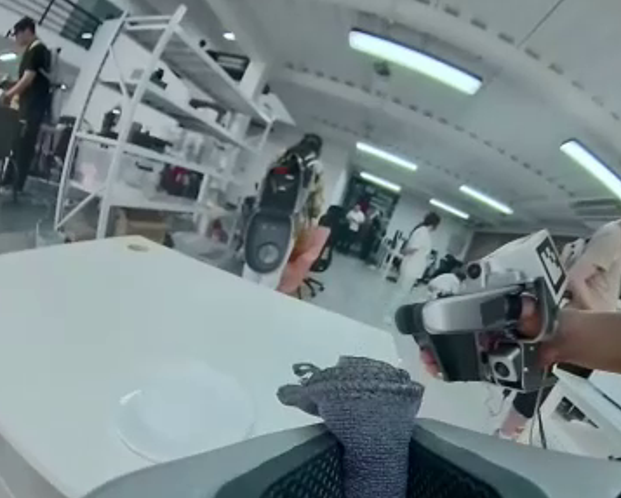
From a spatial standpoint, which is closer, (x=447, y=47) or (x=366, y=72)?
(x=447, y=47)

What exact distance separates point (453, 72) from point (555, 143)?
5.239 feet

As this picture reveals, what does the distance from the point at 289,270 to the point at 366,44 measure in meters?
2.063

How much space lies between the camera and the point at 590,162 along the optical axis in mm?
1528

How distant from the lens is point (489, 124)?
2.614 metres

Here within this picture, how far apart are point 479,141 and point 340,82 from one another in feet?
6.796

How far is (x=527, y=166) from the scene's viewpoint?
2.875 meters

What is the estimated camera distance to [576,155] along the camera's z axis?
159.1cm

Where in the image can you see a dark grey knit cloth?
[362, 429]

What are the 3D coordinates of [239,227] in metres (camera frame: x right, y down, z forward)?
(-0.917, -0.287, 3.430)

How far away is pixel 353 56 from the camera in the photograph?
2716 millimetres

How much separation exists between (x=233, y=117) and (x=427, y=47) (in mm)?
2333

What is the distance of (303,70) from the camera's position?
349.7 centimetres

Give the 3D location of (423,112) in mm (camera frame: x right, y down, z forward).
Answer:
(1462, -1924, 3236)

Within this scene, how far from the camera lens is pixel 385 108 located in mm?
3387

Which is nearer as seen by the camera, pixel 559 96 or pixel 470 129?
pixel 559 96

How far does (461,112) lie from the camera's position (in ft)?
8.922

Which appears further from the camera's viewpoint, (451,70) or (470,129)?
(470,129)
